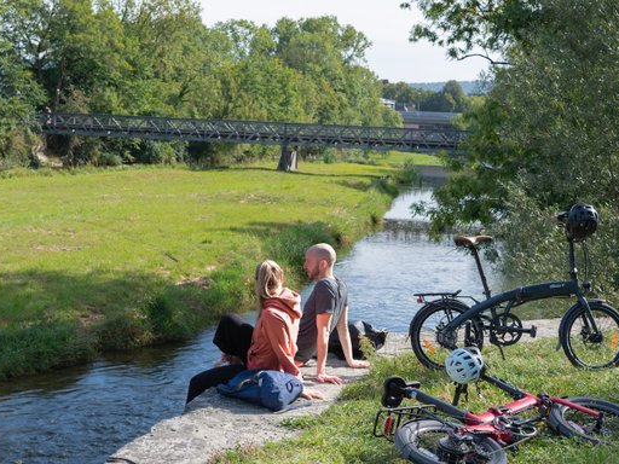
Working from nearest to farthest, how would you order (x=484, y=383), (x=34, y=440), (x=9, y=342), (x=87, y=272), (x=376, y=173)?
1. (x=484, y=383)
2. (x=34, y=440)
3. (x=9, y=342)
4. (x=87, y=272)
5. (x=376, y=173)

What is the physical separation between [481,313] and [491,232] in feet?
36.3

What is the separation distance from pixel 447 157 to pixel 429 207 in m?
1.83

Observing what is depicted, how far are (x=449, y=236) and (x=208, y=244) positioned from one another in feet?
45.8

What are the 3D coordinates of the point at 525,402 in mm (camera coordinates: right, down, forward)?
(1609, 1275, 6445)

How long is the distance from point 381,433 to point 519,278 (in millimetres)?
11146

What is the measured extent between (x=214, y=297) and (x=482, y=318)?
11.5 m

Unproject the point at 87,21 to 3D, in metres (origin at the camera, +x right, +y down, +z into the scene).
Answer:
(-14.80, -14.07, 57.76)

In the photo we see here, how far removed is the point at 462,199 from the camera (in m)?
25.3

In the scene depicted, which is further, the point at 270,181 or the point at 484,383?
the point at 270,181

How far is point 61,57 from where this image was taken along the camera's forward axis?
5914 centimetres

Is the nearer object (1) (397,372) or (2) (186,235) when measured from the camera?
(1) (397,372)

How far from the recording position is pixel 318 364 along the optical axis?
8.87 m

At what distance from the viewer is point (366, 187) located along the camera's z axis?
54.2m

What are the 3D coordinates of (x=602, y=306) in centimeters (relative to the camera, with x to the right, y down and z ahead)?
(287, 73, 846)

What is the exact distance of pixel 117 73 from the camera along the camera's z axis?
200 ft

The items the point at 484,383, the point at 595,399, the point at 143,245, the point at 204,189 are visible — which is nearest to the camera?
the point at 595,399

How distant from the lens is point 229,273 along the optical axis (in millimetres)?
21506

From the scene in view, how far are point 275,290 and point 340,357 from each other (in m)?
2.15

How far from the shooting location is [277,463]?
6.24 m

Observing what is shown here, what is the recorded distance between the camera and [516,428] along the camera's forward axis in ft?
20.4

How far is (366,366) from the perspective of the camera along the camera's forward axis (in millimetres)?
9584

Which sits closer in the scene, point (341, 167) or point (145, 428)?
point (145, 428)
